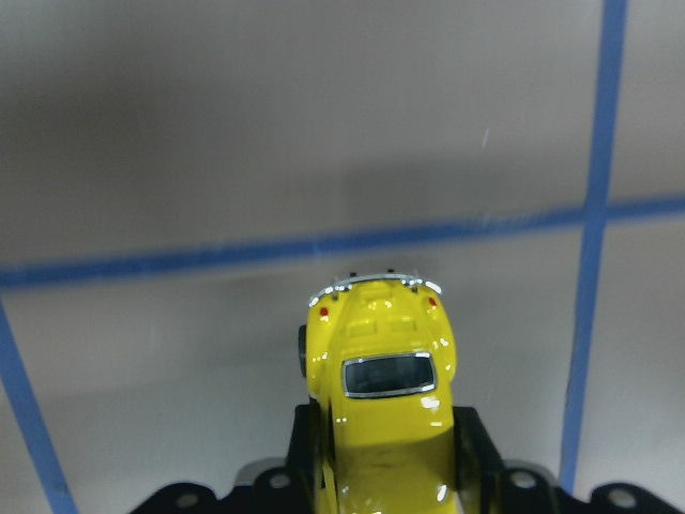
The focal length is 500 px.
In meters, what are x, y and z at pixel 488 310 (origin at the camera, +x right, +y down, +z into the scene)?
(0.065, 0.023, 0.225)

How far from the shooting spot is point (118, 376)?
0.687 ft

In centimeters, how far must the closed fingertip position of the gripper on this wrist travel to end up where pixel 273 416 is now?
8.3

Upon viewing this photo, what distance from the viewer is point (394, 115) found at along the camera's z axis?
189mm

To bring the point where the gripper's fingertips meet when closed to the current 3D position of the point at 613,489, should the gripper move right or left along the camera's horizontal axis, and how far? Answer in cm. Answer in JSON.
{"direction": "right", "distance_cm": 4.1}

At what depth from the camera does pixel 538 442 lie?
0.847 ft

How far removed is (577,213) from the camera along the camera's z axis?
0.706 feet

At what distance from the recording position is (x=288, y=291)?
208 mm

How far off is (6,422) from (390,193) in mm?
188

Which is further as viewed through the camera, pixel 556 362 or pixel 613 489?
pixel 556 362

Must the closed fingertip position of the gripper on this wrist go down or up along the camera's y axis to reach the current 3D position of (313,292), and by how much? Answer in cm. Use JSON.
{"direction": "up", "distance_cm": 4.3}

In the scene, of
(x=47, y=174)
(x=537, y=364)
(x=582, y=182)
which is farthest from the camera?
(x=537, y=364)

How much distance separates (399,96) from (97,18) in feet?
0.349

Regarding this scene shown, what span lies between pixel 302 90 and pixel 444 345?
0.341 feet

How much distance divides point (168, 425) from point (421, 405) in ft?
0.443

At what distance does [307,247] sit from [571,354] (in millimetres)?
141

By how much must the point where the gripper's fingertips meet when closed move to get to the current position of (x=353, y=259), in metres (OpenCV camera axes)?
(-0.009, -0.057, 0.047)

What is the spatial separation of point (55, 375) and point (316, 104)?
15.3 cm

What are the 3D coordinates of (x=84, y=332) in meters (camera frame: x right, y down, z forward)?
(-0.106, 0.030, 0.200)

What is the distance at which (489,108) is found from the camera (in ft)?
0.635

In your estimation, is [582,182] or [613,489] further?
[582,182]

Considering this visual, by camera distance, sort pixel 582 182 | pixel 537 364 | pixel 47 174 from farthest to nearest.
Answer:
1. pixel 537 364
2. pixel 582 182
3. pixel 47 174

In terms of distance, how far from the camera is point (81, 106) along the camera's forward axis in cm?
17.2

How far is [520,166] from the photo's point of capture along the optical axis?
8.02 inches

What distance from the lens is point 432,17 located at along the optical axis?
179 millimetres

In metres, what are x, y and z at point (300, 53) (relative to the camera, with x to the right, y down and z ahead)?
(-0.016, -0.073, 0.176)
